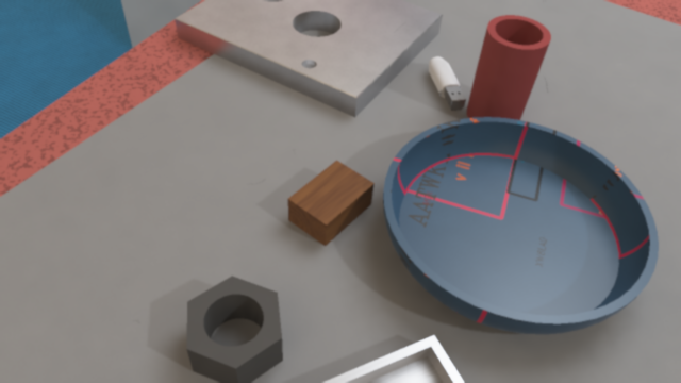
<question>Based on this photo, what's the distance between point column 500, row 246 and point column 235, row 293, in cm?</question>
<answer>11</answer>
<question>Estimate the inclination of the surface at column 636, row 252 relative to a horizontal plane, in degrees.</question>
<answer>73</answer>
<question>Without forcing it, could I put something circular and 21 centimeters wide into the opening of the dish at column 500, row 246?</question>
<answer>No</answer>
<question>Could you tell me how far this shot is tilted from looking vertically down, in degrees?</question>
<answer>43</answer>
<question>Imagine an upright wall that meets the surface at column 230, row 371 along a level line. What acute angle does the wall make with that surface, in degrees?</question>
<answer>1</answer>
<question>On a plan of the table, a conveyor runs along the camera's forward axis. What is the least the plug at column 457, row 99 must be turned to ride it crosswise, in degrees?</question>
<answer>79</answer>
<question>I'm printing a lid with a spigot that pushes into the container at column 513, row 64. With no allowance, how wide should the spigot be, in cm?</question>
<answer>2</answer>
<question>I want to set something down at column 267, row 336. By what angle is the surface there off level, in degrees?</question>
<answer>0</answer>
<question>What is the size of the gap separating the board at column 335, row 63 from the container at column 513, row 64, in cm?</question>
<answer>4</answer>
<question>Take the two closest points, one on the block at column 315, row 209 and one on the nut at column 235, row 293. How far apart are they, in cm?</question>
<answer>4</answer>
